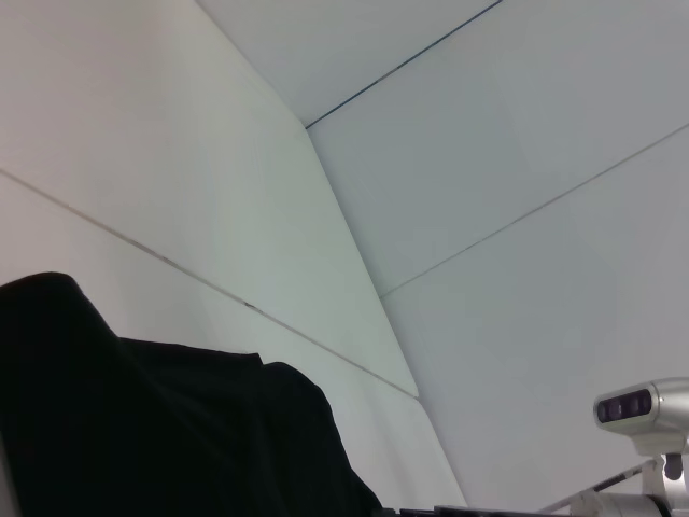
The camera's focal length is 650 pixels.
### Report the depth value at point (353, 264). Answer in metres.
roughly 1.00 metres

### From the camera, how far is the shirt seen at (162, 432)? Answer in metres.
roughly 0.36 metres

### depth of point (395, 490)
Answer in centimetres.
roughly 66 centimetres

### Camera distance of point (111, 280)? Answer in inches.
roughly 16 inches

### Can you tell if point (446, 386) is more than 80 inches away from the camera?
no

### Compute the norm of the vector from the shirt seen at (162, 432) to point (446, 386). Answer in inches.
roughly 26 inches

